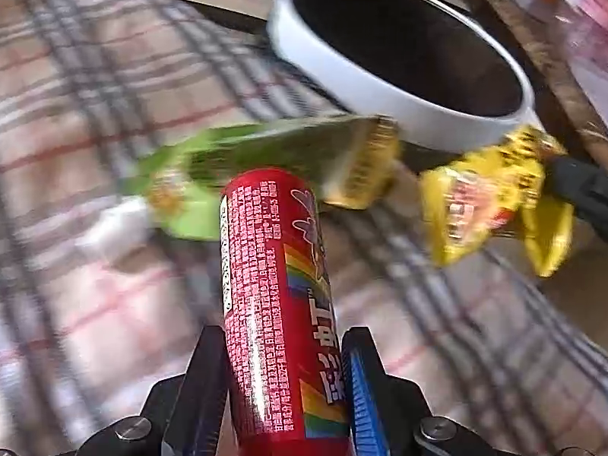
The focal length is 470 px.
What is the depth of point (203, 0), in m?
1.12
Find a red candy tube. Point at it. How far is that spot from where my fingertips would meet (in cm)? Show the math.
Where the fingertips would meet: pixel (285, 346), depth ≈ 13.1 cm
Red candy tube: pixel (289, 392), depth ≈ 9.4 cm
Forward = object depth - fingertip depth = 9.4 - 13.1 = -3.7 cm
Right of the fingertips ≈ 0.1 cm
Down from the fingertips ≈ 0.1 cm
Total distance = sqrt(forward^2 + right^2 + down^2) = sqrt((-3.7)^2 + 0.1^2 + 0.1^2) = 3.7 cm
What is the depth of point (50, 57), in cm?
22.9
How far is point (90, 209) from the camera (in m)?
0.18
